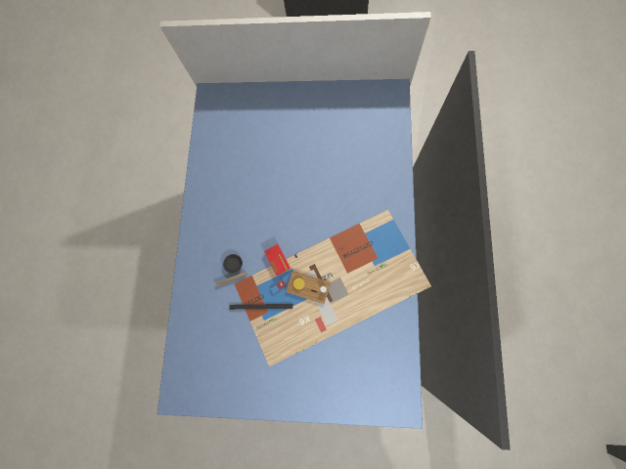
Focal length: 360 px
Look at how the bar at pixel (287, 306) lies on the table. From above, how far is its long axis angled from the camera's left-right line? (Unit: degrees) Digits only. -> 1
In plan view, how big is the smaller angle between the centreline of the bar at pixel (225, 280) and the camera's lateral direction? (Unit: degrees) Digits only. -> 21
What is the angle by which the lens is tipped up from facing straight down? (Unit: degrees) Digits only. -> 14
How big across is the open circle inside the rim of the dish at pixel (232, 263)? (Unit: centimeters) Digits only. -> 6
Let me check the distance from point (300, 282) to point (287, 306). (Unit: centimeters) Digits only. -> 8
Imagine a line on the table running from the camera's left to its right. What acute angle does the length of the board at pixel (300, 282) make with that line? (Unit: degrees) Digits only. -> 18
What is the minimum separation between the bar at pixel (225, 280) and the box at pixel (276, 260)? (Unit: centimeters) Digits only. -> 8
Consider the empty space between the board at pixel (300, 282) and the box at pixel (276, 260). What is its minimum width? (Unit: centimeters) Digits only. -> 1
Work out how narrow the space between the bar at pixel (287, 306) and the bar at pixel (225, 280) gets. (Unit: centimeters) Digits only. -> 7
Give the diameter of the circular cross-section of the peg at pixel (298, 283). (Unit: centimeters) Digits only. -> 4
